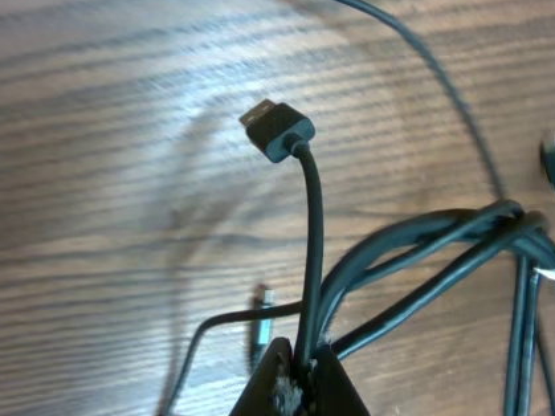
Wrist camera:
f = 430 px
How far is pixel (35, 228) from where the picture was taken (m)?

Pixel (35, 228) sits about 0.184 m away.

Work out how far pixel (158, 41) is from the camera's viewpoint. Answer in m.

The camera is 0.185 m from pixel (158, 41).

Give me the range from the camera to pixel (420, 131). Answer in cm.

Somewhere near 23.2 cm.

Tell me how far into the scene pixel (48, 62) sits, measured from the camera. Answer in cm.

Estimated at 17.5 cm.

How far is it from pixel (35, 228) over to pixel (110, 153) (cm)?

About 4.3 cm, straight-line.

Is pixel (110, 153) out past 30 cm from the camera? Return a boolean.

false

